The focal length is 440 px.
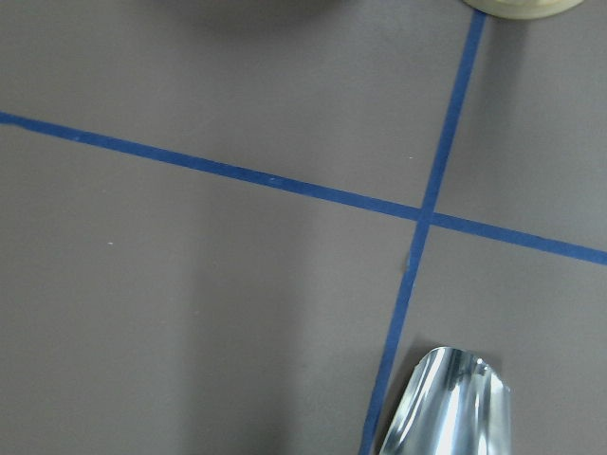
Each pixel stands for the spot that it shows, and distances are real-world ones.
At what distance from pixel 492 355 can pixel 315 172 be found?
0.20 metres

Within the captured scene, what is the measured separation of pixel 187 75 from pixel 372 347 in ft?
0.85

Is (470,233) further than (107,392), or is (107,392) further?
(107,392)

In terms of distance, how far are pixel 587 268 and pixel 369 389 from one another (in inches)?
7.48

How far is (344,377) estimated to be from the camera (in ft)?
1.15

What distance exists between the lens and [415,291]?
0.34 m

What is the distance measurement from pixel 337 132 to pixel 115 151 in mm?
180

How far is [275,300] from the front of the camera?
1.153 feet

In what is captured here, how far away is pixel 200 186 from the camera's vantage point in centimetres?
35.2

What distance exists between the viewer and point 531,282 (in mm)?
334

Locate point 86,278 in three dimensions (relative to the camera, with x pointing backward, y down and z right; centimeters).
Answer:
(-36.4, 4.3, -18.1)

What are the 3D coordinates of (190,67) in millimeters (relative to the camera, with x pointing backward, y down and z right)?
(-347, -125, -91)

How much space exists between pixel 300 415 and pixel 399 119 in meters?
0.25

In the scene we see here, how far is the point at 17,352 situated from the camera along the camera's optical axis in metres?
0.37

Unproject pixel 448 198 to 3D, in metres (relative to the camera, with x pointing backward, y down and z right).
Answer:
(-0.336, -0.021, 0.110)

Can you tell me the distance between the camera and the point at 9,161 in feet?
1.20

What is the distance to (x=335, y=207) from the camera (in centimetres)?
34.3

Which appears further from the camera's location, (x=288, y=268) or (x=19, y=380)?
(x=19, y=380)

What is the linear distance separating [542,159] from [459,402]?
19.3 cm

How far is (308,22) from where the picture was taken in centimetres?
33.7
